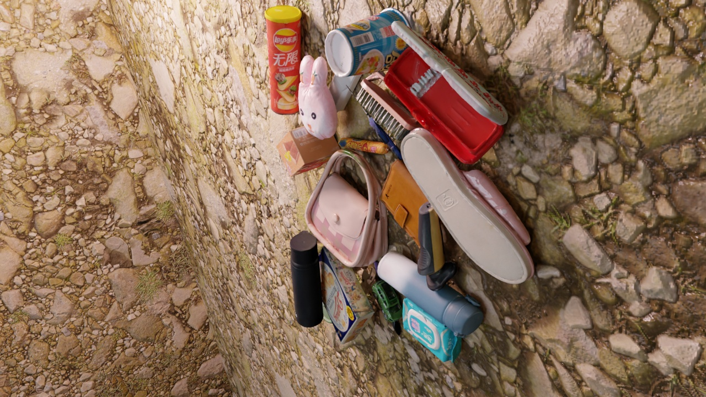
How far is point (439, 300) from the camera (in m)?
0.882
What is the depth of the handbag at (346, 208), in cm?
103.2
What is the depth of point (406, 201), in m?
0.882
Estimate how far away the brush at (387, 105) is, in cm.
81.8
